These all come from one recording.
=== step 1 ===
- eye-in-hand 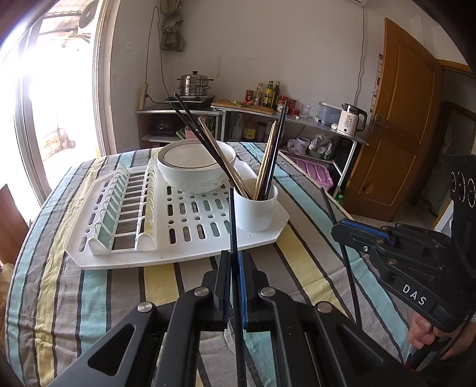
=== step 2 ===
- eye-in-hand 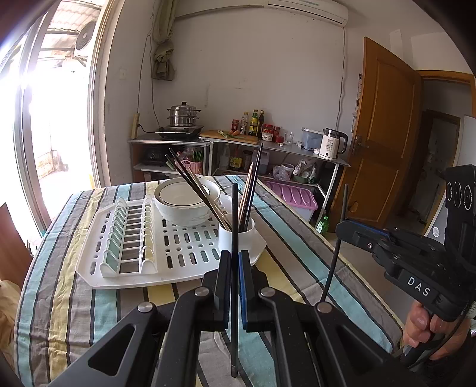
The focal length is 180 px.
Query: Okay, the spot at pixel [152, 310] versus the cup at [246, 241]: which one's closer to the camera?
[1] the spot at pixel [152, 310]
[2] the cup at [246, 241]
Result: 1
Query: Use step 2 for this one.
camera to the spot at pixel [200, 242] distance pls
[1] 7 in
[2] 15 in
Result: 2
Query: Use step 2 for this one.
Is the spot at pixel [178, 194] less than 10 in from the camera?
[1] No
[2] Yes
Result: 1
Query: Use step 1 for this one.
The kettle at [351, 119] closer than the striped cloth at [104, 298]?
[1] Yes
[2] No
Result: 2
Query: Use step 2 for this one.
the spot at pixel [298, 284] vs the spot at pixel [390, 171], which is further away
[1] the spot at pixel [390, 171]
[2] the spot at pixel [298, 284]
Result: 1
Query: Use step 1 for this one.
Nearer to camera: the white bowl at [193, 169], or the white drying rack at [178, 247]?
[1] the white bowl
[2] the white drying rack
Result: 2
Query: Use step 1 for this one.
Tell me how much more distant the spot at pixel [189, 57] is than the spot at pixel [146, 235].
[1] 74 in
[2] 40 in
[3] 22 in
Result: 2
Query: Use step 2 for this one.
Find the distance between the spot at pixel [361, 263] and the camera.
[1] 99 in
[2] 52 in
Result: 2
